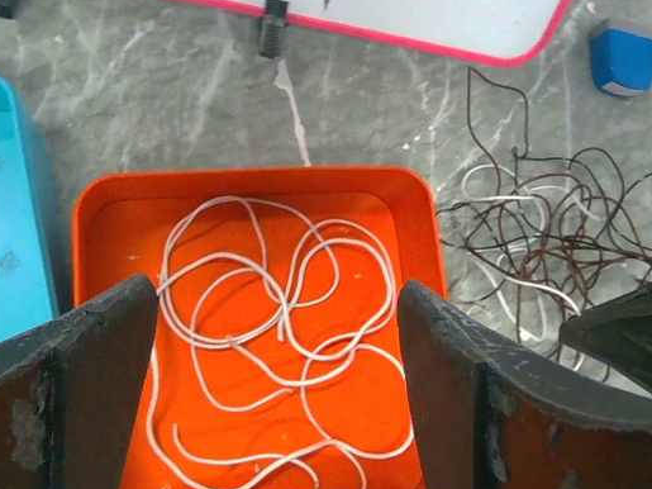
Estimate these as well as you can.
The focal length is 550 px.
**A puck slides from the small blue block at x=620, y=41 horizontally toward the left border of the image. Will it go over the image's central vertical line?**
Yes

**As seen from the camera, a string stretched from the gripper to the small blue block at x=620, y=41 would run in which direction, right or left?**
Right

